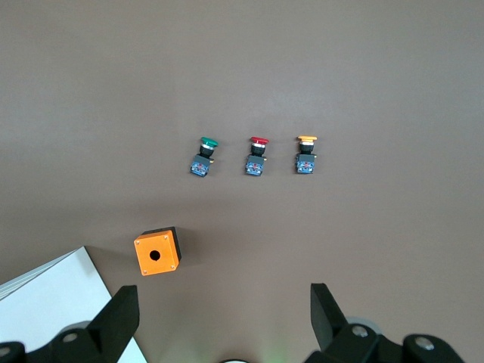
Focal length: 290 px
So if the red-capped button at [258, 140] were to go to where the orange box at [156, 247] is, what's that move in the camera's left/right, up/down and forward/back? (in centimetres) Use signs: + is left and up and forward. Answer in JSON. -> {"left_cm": 20.8, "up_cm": -22.1, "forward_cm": -1.2}
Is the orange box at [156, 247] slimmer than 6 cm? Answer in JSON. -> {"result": false}
